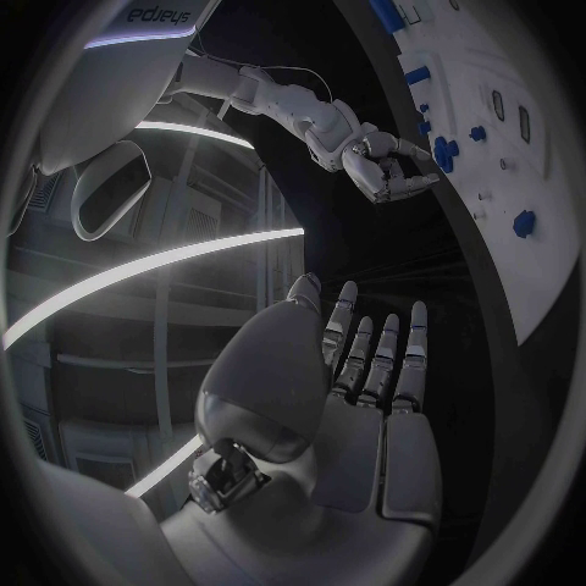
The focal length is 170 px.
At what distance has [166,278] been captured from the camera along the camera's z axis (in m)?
1.581

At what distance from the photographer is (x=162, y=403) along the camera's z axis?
1347mm

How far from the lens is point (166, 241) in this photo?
1.809 meters

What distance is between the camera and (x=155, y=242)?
1.823 meters

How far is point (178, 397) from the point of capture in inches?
76.51

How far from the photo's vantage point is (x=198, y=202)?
2162 mm

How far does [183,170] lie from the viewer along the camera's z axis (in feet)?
6.491
